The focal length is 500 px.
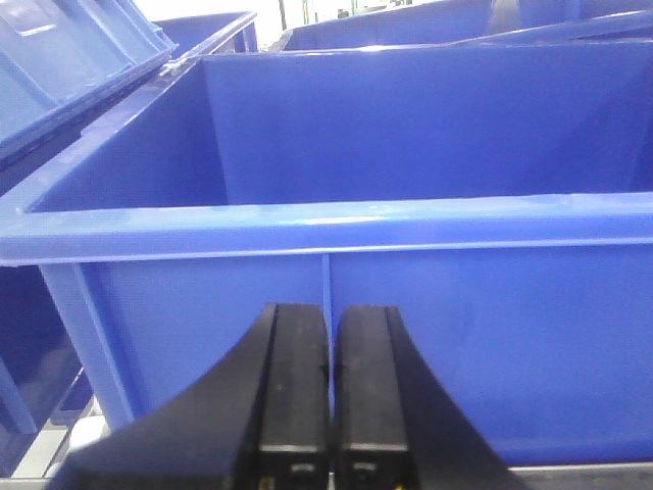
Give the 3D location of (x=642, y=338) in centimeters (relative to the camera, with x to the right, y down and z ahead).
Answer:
(15.0, 5.3, 23.2)

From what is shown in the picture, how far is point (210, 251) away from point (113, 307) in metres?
0.06

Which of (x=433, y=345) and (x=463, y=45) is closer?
(x=433, y=345)

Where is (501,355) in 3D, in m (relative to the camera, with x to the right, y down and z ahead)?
(0.089, 0.063, 0.240)

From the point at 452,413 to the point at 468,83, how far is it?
0.46 m

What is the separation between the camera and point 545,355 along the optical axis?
0.786 ft

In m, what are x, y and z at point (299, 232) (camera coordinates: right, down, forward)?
(-0.006, 0.004, 0.191)

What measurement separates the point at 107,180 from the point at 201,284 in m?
0.10

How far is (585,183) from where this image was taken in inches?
20.87

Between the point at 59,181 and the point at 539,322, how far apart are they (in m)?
0.23

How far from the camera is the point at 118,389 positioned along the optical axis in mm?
246

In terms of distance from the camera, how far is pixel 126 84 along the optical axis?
0.47 m

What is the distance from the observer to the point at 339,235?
192 mm

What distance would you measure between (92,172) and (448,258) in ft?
0.60

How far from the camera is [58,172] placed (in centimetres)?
24.3

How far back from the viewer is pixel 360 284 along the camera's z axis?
21.5cm

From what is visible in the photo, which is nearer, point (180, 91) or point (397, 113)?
point (180, 91)

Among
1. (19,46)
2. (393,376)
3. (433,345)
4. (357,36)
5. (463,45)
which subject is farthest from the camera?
(357,36)

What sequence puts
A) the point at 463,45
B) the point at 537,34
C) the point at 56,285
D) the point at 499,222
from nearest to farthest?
the point at 499,222 → the point at 56,285 → the point at 463,45 → the point at 537,34

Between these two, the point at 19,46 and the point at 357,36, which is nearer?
the point at 19,46

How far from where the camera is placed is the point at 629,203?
0.19 m

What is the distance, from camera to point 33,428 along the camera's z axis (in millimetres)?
316

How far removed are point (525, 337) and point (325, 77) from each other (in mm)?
337
